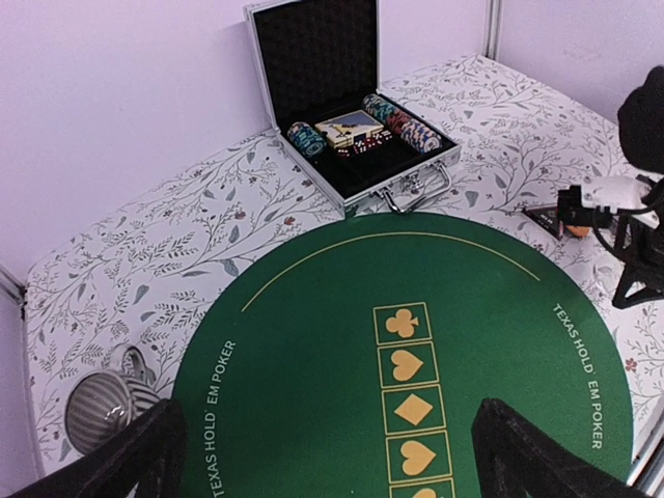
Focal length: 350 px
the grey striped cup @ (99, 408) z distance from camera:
27 cm
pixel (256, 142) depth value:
59 cm
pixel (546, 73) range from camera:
68 cm
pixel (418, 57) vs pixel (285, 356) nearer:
Pixel (285, 356)
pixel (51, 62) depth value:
33 cm
